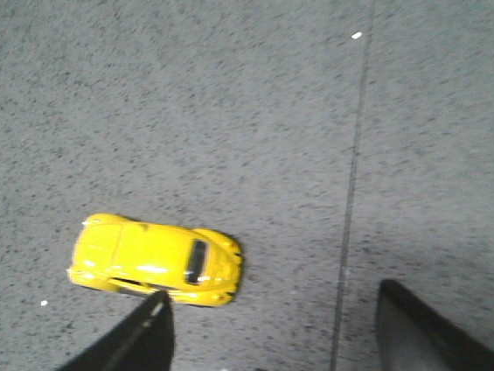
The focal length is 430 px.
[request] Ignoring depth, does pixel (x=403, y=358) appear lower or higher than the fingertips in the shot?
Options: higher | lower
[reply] lower
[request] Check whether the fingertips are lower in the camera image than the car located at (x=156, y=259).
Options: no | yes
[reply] yes
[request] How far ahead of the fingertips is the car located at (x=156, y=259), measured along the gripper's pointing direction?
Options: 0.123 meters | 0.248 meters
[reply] 0.123 meters
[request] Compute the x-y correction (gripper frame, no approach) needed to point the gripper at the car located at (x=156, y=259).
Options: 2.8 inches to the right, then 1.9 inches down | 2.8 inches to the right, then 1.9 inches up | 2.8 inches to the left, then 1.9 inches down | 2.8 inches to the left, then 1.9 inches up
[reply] 2.8 inches to the left, then 1.9 inches down
